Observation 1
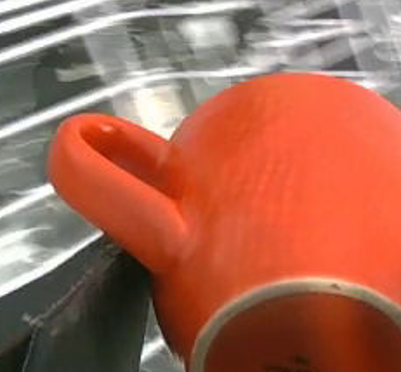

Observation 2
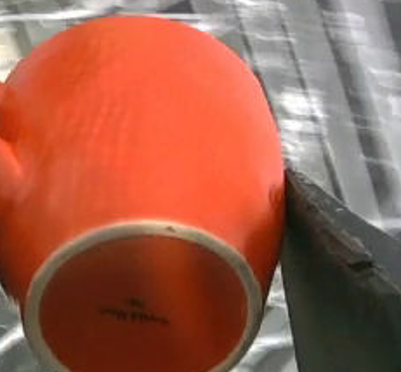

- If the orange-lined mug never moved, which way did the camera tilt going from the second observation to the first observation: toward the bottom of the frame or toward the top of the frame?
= toward the top of the frame
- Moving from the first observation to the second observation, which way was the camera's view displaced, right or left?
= right
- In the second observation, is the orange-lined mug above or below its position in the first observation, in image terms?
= above
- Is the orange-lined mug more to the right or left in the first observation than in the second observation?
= right
